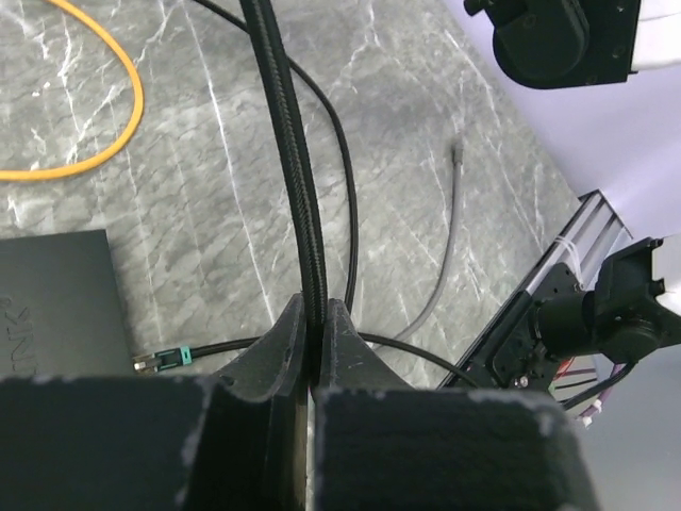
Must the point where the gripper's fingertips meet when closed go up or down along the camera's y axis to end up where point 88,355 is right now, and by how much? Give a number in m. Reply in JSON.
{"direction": "down", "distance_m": 0.036}

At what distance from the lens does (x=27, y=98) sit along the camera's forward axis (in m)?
0.280

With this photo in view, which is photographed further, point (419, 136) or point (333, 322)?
point (419, 136)

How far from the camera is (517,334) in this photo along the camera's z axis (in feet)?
1.394

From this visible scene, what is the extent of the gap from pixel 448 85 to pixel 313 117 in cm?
22.3

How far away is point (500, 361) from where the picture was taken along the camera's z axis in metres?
0.403

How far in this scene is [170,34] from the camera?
1.150ft

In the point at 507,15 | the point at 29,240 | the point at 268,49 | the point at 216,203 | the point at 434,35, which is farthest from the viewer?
the point at 434,35

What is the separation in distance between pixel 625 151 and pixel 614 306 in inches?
13.37

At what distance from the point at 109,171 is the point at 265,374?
0.885 ft

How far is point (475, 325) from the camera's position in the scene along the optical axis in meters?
0.416

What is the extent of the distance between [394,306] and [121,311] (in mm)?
221

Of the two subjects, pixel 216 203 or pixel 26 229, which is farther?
pixel 216 203

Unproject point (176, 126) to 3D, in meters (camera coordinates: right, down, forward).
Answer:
(-0.129, -0.104, 0.327)

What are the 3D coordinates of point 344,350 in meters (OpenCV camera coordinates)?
(0.001, 0.021, 0.095)

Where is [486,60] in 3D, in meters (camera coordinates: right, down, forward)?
(0.211, -0.283, 0.590)

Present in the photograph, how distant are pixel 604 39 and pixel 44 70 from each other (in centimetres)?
35.1

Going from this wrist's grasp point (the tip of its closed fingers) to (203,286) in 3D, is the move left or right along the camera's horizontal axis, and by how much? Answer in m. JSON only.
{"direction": "left", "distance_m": 0.091}

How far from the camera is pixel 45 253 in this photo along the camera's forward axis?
23.6 cm

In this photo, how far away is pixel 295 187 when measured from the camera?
0.346 feet

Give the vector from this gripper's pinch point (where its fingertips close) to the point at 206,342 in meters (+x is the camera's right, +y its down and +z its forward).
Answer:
(-0.086, 0.040, 0.139)

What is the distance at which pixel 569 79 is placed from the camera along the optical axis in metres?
0.219

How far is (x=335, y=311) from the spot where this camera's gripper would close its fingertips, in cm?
2.5

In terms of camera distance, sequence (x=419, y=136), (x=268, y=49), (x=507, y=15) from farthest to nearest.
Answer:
(x=419, y=136) > (x=507, y=15) > (x=268, y=49)

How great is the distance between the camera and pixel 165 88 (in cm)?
33.3

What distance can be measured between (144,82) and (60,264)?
167mm
